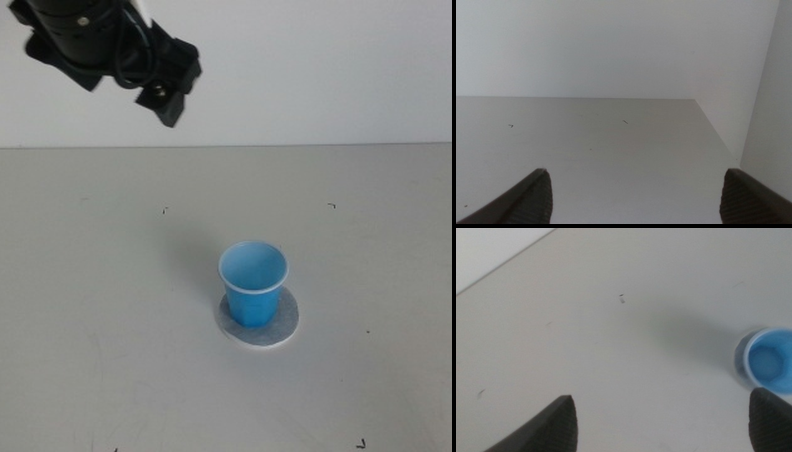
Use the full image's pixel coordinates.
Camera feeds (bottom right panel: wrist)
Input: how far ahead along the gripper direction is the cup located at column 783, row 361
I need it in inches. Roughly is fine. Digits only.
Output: 9
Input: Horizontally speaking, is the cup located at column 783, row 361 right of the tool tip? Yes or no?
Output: Yes.
